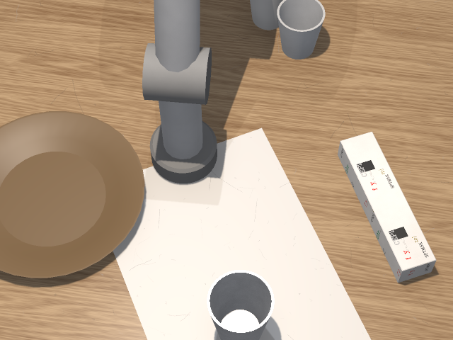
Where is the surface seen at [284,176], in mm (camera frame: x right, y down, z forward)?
(78, 9, 1258)

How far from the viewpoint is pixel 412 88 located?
1.331 meters

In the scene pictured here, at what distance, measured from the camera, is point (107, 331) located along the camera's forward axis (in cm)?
114.7

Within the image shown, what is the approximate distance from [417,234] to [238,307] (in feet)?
0.791

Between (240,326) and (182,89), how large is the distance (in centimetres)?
29.6

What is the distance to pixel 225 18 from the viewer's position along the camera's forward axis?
1397mm

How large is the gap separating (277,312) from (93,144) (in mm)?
339

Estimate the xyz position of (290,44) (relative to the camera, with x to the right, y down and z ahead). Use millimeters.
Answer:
(90, -176, 1327)

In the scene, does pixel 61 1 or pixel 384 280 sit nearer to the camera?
pixel 384 280

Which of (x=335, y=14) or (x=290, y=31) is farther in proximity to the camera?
(x=335, y=14)

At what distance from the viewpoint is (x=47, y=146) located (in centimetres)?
127.6

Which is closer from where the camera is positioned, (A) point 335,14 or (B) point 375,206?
(B) point 375,206

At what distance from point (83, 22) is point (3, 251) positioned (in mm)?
389

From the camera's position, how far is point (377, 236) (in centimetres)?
120.5

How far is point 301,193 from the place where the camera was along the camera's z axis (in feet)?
4.085

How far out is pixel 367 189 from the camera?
120.5 cm

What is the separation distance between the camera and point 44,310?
1.161 meters
